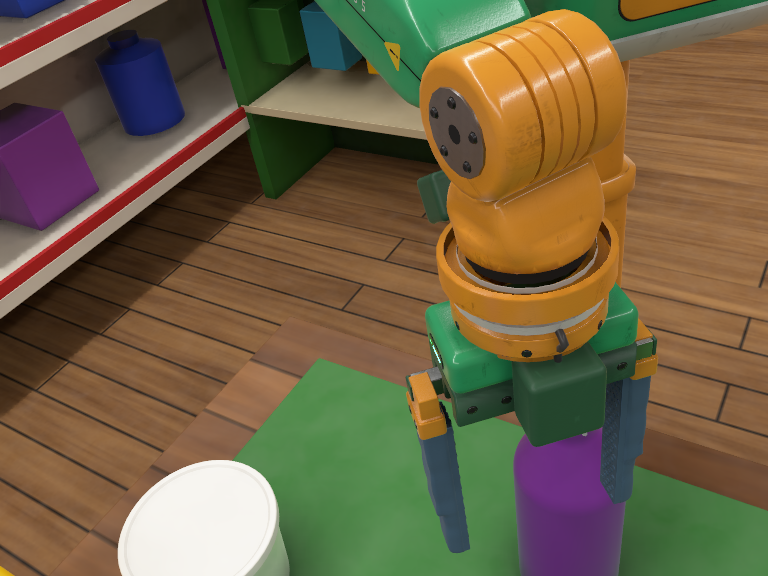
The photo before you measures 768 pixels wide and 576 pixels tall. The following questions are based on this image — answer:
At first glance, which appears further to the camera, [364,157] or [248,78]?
[364,157]

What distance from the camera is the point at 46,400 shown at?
197.6 cm

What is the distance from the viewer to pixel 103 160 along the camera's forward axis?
7.586ft

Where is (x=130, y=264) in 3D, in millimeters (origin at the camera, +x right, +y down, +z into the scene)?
(-839, -78, 2418)

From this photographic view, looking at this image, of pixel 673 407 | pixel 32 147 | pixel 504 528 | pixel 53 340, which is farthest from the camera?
pixel 53 340

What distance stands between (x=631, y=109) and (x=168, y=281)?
1765 mm

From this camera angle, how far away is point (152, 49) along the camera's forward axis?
2.283m

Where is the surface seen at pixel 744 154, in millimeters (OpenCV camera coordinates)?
(1169, -433, 2369)

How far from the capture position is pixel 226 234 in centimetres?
246.9

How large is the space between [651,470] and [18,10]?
1.977m

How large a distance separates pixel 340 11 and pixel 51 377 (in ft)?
6.607

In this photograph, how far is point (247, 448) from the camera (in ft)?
2.369

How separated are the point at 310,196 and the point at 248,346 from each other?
746 mm

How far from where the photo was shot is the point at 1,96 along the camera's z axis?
85.38 inches

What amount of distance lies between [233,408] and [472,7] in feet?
1.976

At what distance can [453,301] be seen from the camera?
280 millimetres

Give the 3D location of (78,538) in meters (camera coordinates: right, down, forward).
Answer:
(-0.677, 0.555, 1.618)

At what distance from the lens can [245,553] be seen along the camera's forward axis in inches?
21.23

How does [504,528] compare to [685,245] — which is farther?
[685,245]

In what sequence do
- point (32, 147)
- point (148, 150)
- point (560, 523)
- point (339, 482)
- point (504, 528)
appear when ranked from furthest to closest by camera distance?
point (148, 150), point (32, 147), point (339, 482), point (504, 528), point (560, 523)

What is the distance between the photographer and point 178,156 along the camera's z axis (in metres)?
2.191

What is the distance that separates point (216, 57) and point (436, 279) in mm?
1401

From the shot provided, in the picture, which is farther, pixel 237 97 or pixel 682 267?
pixel 237 97
